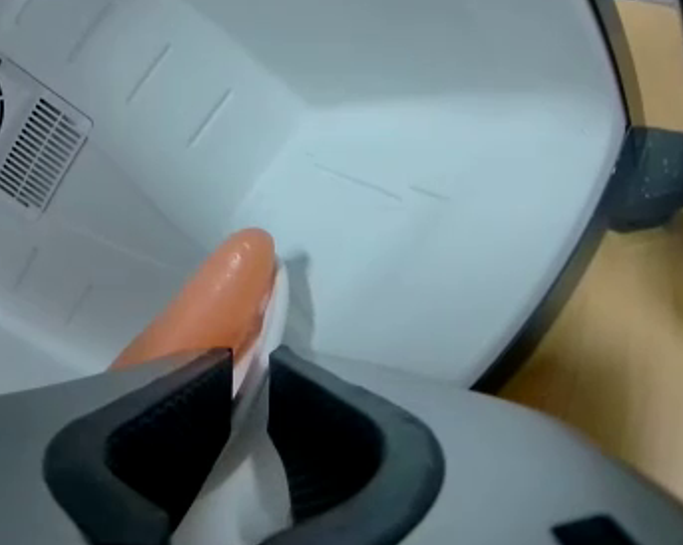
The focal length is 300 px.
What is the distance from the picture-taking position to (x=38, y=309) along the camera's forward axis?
0.671 feet

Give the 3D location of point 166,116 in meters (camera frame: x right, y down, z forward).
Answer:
(-0.136, -0.122, 0.189)

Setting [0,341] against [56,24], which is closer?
[56,24]

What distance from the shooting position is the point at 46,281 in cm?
19.8

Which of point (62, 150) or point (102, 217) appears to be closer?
point (62, 150)

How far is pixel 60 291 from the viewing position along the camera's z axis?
0.209m

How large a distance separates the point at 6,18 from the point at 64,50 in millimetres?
66

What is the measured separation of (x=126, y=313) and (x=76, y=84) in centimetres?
21.8

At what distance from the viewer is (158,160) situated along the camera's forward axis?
20.2 cm

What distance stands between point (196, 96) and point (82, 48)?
4.10 inches

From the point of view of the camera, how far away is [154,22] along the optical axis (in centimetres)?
14.8

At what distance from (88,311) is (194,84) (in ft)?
0.784

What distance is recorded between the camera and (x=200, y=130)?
20.7 centimetres

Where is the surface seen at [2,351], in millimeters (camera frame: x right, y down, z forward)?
(-298, 99, 174)

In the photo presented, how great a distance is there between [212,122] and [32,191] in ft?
0.565

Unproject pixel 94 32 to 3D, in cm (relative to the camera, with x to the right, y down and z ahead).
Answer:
(-18.0, -17.9, 12.9)

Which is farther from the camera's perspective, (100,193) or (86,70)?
(100,193)

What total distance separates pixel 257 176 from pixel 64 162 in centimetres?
17.0

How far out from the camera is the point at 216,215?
0.811 feet

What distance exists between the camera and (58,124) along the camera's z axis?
149 mm

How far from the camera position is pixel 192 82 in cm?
18.6
